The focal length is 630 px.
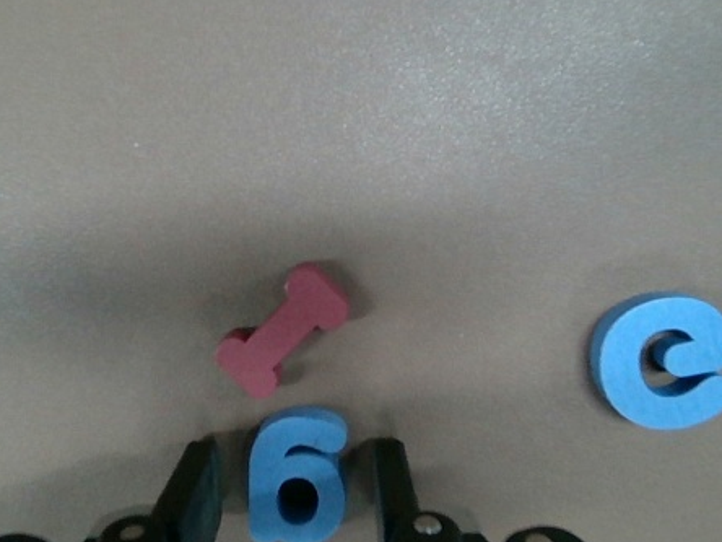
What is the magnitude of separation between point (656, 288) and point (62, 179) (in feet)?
0.471

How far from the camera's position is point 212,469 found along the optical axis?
15.2cm

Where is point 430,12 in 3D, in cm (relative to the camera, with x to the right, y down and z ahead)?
(1.6, -5.9, 14.1)

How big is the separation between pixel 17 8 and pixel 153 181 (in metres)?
0.051

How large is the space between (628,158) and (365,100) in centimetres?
6.2

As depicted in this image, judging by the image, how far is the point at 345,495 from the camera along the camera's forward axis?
0.153 m

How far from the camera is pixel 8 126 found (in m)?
0.145

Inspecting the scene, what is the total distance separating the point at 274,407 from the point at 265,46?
0.086 meters

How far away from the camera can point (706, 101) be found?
14.4cm

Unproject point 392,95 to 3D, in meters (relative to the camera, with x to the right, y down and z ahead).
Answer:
(0.007, -0.041, 0.144)

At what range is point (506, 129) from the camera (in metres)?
0.145

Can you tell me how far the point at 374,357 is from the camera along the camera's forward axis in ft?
0.504

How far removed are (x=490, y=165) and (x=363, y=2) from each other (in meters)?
0.047

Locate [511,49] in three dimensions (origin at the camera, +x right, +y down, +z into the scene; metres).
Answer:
(0.034, -0.051, 0.143)

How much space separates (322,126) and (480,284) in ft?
0.172

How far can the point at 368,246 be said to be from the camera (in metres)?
0.150

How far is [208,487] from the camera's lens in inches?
5.88

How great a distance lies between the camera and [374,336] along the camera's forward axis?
153 millimetres
